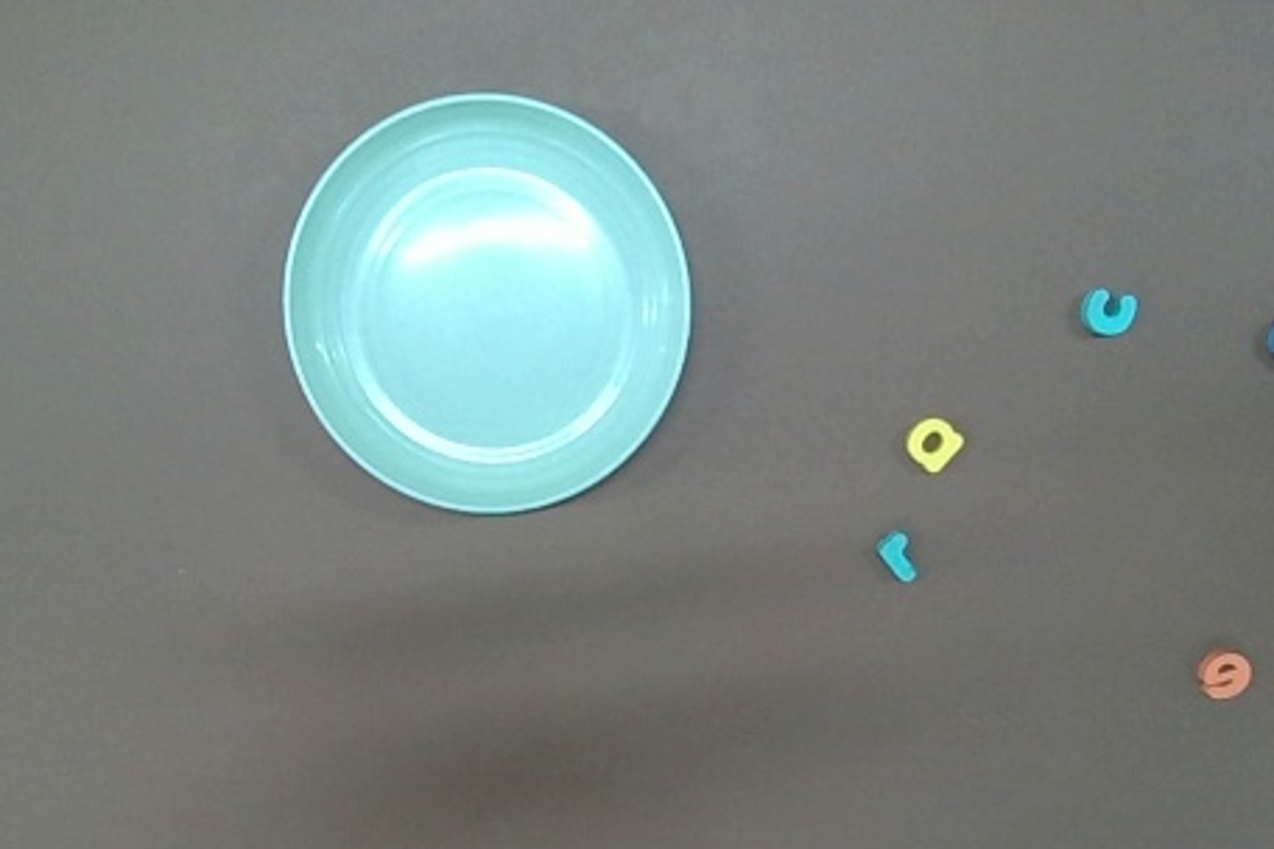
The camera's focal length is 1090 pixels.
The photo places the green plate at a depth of 539 millimetres.
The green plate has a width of 197 millimetres.
